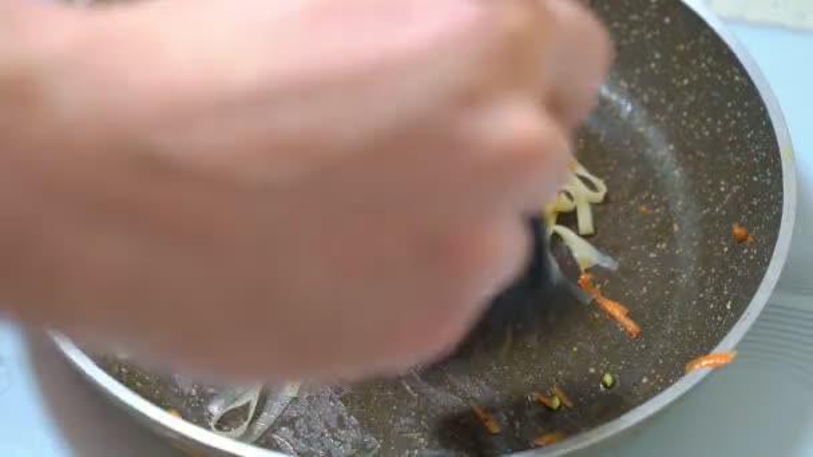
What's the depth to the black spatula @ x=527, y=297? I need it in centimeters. It's 51.7 centimeters away.
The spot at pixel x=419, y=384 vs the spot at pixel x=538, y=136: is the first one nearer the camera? no
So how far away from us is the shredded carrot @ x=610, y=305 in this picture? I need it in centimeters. Somewhere near 51.7 centimeters.
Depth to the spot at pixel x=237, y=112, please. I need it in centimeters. Looks like 30.9 centimeters.
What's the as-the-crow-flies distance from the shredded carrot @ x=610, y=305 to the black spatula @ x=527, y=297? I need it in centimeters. 3.1 centimeters
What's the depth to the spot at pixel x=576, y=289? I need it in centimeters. Roughly 52.2 centimeters from the viewpoint.
